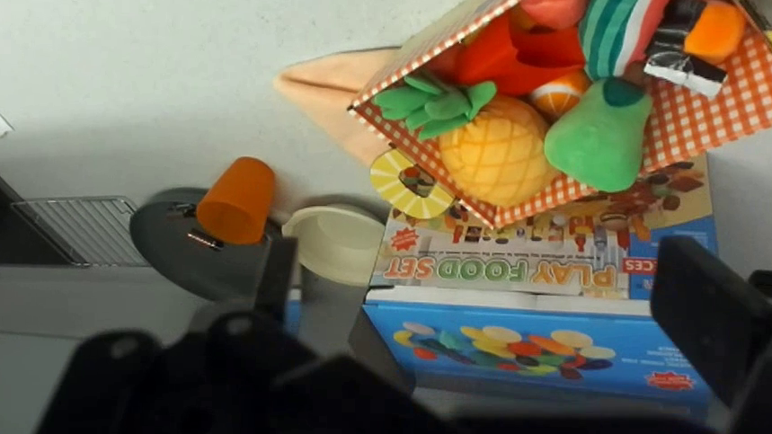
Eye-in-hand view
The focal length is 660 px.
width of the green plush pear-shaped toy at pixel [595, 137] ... 2.3 inches
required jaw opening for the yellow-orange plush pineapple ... 3.3 inches
